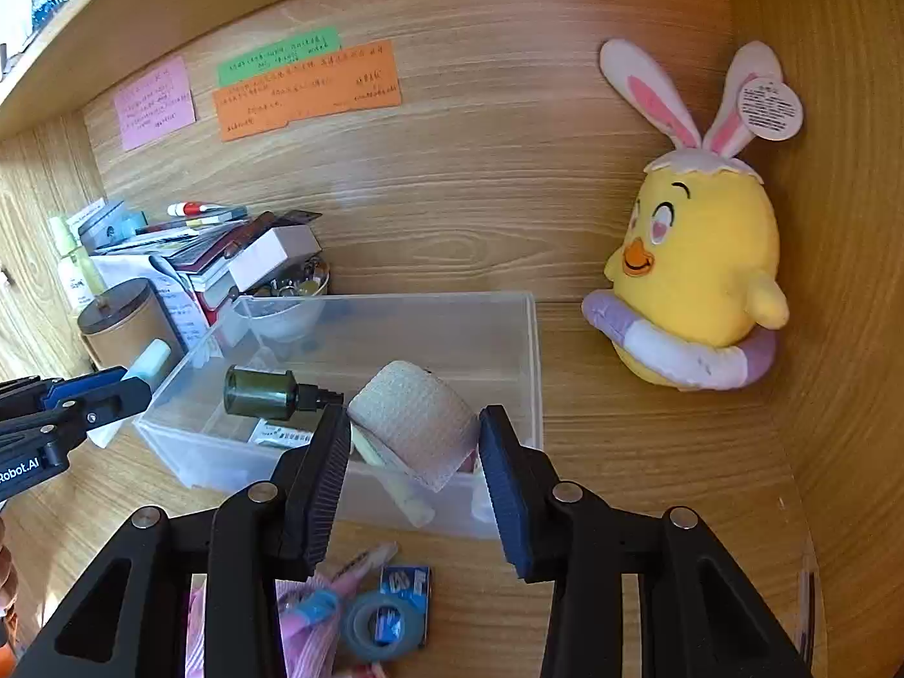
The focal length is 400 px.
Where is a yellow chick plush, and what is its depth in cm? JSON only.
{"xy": [696, 291], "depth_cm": 20.0}
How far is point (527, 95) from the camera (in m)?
0.293
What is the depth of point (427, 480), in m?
0.108
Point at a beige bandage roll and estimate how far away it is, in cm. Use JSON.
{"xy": [412, 420], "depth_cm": 10.8}
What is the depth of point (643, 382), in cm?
28.2
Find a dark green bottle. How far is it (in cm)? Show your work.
Pixel: (264, 391)
Opposite edges: (281, 421), (284, 372)
Span in pixels = √((284 − 281)² + (421 − 372)²) = 49 px
Physical span ≈ 3.8 cm
Distance = focal length × physical span ÷ span in pixels = 400 × 3.8 ÷ 49 = 31.0 cm
